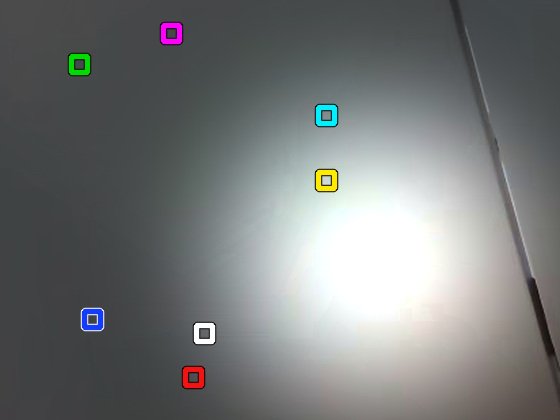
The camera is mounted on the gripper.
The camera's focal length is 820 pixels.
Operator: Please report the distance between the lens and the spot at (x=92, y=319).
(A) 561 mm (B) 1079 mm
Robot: (A)
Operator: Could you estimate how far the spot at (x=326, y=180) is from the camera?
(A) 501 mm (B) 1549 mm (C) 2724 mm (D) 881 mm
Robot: (A)
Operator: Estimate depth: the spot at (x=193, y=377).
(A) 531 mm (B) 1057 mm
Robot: (A)
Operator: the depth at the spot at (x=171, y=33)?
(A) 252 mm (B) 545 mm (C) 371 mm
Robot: (B)
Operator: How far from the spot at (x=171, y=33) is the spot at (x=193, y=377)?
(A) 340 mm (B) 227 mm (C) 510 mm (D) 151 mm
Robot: (B)
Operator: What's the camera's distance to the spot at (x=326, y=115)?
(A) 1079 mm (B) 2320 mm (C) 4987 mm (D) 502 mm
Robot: (D)
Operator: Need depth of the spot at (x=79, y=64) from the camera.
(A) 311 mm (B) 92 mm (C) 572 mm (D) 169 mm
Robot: (C)
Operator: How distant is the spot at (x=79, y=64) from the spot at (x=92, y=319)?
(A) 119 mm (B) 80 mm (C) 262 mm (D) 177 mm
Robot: (D)
